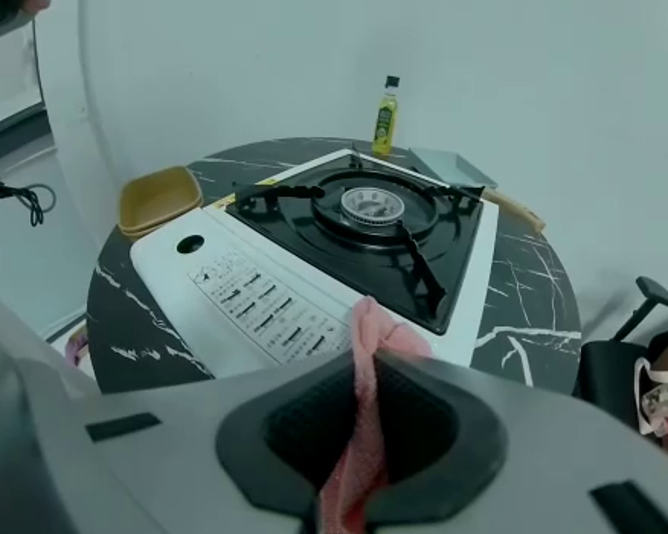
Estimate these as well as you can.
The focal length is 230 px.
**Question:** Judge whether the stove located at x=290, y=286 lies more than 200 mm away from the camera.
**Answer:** No.

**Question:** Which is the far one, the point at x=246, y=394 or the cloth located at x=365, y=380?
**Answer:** The cloth located at x=365, y=380.

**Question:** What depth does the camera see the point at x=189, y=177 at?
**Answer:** 33.2 cm.

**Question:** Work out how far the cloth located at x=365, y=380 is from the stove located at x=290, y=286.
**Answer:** 7.8 cm.

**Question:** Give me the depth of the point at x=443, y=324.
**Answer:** 13.4 cm.

